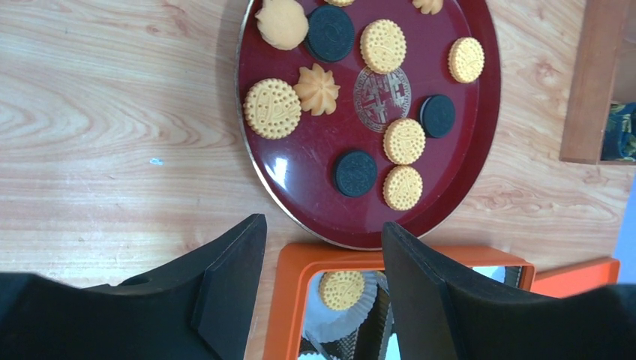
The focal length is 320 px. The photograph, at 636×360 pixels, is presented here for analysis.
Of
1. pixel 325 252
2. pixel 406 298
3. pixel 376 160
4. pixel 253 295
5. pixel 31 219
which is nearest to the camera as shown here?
pixel 406 298

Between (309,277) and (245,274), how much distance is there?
0.151m

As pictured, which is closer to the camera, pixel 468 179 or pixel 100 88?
pixel 100 88

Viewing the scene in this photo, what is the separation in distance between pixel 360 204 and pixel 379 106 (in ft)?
0.329

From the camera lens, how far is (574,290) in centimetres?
57.7

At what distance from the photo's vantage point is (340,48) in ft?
0.922

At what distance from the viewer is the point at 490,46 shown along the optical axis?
1.169 ft

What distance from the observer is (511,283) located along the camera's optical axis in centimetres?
41.5

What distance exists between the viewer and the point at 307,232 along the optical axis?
1.030ft

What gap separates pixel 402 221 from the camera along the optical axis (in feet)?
1.184

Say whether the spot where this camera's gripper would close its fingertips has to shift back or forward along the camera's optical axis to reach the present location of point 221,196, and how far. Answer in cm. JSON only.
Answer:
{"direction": "forward", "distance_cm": 12.2}

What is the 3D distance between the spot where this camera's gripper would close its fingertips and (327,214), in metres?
0.168

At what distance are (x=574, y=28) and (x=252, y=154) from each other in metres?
0.501

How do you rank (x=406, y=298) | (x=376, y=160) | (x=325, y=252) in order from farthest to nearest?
(x=376, y=160)
(x=325, y=252)
(x=406, y=298)

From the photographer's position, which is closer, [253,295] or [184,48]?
[253,295]

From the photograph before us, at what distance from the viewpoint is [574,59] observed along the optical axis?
46.9 cm

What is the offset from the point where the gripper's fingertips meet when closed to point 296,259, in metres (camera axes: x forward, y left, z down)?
(0.128, 0.022, 0.047)

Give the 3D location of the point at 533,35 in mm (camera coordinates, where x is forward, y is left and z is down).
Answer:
(418, -274, -193)

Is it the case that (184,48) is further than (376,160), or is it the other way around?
(376,160)

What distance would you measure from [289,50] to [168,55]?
0.309 ft

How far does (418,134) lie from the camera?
33.6cm

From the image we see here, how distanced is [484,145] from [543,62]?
175 mm

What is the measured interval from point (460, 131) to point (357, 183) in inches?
6.31

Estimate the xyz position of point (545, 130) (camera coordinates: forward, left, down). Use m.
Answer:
(0.464, -0.321, -0.077)

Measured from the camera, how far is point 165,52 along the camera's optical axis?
0.235 meters

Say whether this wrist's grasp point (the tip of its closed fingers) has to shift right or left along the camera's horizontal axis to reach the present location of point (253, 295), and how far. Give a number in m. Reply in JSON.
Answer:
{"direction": "left", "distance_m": 0.027}

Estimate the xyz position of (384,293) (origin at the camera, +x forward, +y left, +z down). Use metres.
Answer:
(0.328, -0.062, 0.112)
